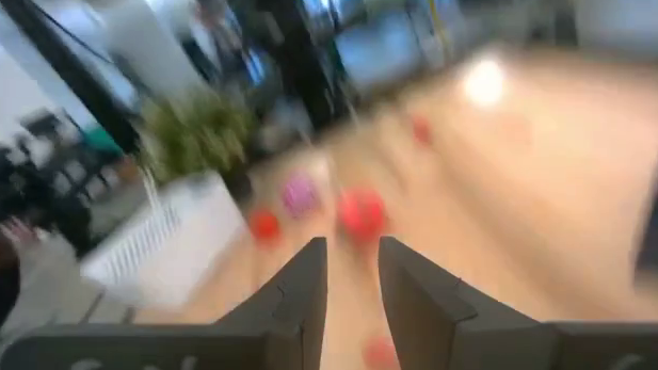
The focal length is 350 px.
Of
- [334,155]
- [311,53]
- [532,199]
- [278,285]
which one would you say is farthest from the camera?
[311,53]

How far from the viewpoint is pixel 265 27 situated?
1.663 feet

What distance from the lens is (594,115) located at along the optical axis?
36.4 cm

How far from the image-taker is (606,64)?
43.0cm

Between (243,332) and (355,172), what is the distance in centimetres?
48.1

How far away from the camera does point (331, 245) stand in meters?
0.396

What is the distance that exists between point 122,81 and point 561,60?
0.746 meters

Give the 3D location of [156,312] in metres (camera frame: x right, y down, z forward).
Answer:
(-0.230, 0.170, 0.454)

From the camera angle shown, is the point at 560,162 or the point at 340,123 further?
the point at 340,123

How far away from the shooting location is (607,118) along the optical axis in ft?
1.153

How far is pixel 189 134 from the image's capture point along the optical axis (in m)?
0.527

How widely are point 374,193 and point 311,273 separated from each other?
36.8 centimetres

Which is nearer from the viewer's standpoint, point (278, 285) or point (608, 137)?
point (278, 285)

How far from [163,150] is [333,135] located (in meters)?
0.301

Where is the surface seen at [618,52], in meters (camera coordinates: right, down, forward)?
(0.363, -0.166, 0.437)

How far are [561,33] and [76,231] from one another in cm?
99.3

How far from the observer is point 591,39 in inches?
18.71

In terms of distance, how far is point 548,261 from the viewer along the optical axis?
25.7 centimetres

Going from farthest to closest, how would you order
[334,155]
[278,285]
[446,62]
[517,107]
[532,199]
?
[446,62] → [334,155] → [517,107] → [532,199] → [278,285]

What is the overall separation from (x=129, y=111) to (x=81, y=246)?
13.55 inches

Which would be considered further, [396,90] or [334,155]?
[396,90]

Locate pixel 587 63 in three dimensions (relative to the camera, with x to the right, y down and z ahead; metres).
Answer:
(0.335, -0.158, 0.451)

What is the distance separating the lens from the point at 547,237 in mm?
274
